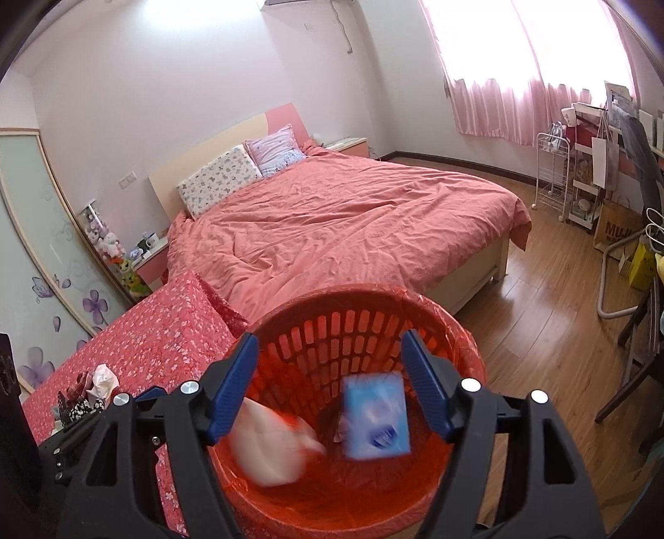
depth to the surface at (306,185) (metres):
1.42
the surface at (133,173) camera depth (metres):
1.55
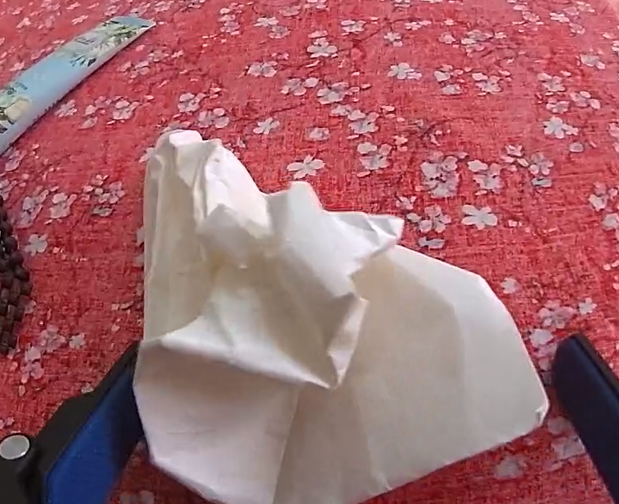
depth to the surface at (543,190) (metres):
0.13
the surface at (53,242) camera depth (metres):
0.14
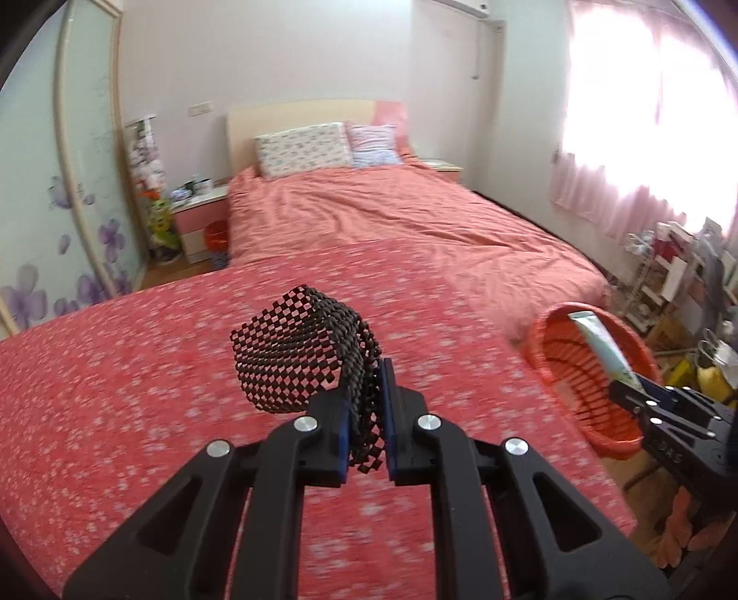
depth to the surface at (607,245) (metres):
1.66
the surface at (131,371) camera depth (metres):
0.25
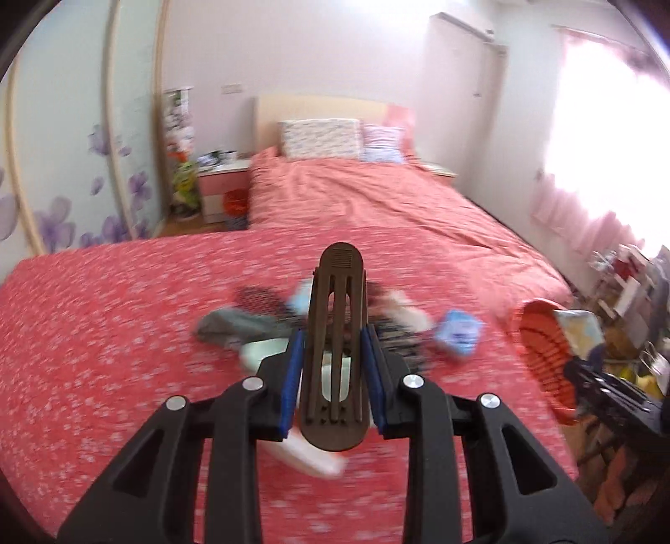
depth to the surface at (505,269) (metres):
0.91
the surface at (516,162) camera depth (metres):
2.01
